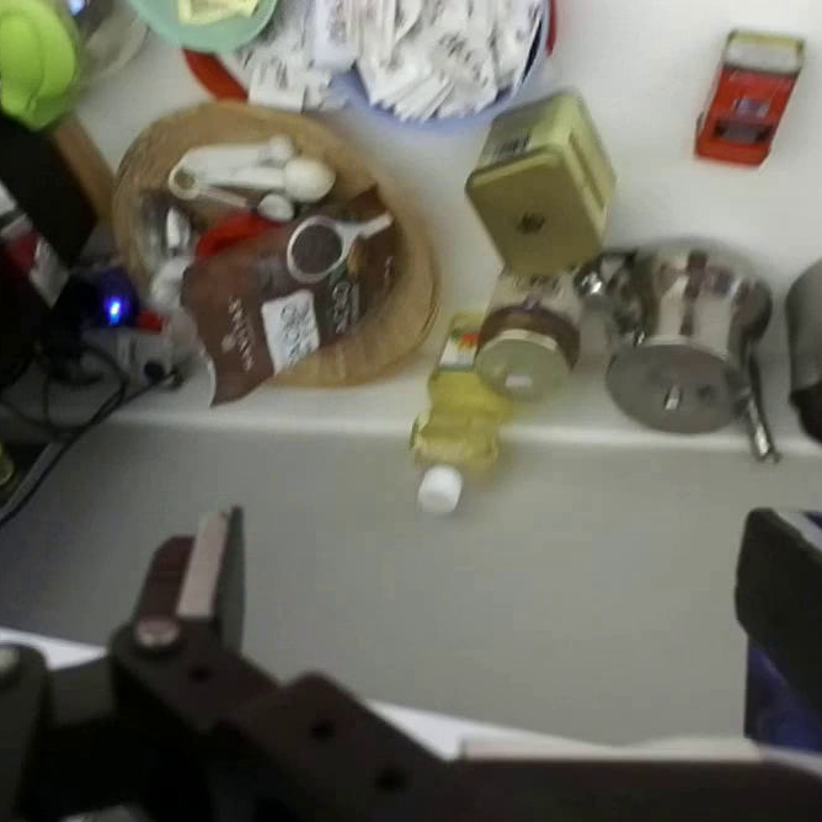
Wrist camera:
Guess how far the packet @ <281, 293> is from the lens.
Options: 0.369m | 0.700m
0.700m

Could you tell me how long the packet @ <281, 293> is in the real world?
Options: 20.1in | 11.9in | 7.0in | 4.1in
7.0in

